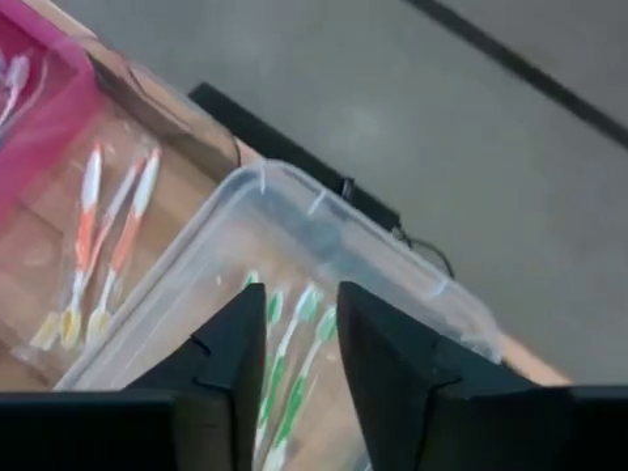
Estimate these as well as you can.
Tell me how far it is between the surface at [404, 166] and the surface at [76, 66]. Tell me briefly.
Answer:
About 1115 mm apart.
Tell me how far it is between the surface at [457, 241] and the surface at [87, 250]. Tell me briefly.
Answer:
About 1169 mm apart.
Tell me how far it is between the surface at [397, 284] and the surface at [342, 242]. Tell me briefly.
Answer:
About 43 mm apart.
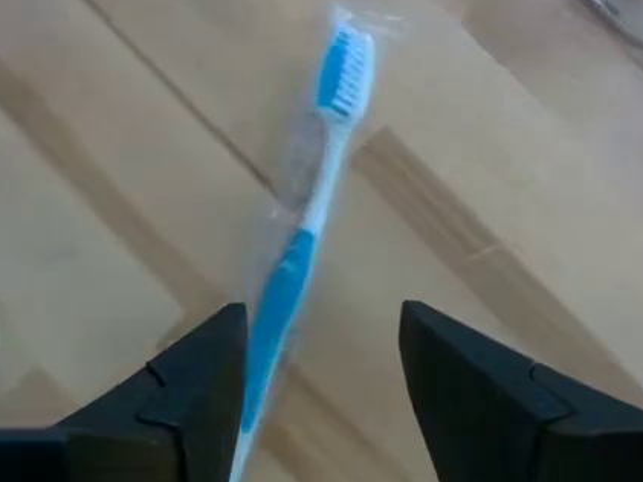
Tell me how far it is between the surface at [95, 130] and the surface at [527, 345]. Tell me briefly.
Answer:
About 153 mm apart.
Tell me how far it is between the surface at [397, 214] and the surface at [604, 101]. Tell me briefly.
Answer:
About 82 mm apart.
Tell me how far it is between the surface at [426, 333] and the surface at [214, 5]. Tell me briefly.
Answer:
About 130 mm apart.
